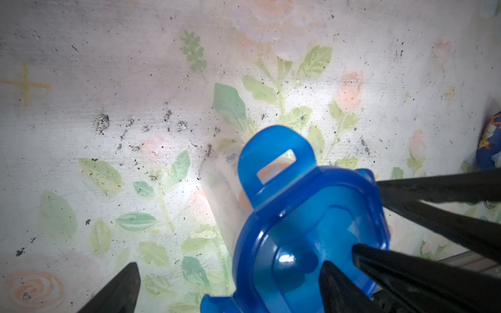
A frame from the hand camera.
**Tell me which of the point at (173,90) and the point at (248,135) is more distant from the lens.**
the point at (248,135)

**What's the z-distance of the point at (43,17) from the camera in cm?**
15.0 cm

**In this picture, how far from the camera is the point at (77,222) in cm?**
18.0 cm

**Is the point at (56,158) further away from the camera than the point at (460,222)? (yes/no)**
yes

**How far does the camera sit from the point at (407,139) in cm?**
33.9 cm

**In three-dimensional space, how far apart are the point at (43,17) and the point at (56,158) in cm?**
10.6 cm

